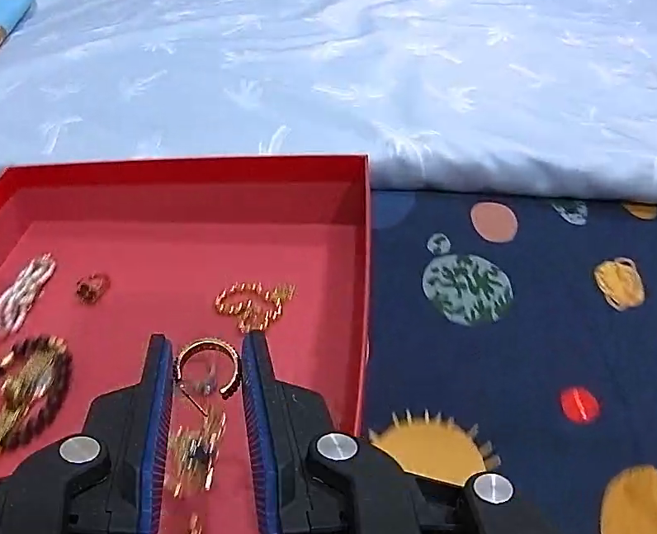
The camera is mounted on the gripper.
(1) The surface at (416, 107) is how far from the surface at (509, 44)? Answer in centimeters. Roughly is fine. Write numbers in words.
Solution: Eighteen centimetres.
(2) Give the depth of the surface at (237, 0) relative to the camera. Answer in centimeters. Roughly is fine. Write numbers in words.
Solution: Fifty-five centimetres.
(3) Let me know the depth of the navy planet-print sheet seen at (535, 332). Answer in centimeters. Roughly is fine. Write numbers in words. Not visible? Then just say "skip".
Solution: Twenty-five centimetres.
